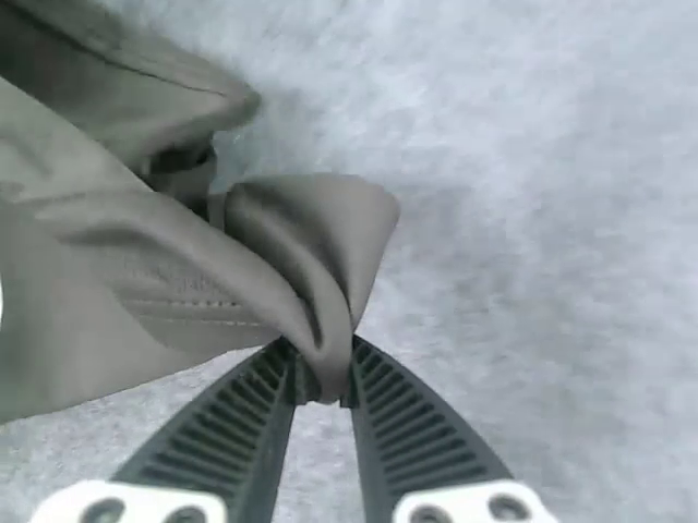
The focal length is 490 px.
1. What depth would a depth sensor at the camera report for the point at (670,17) (cm)?
26cm.
2. the camera and the point at (453,168) less than 20cm apart?
No.
3. Estimate how far the point at (652,186) lies from the point at (135,384) in the physical scene. Use cm.
27cm.
4. Is the point at (135,384) farther from the camera than the point at (652,186), or is it the other way around?
The point at (652,186).
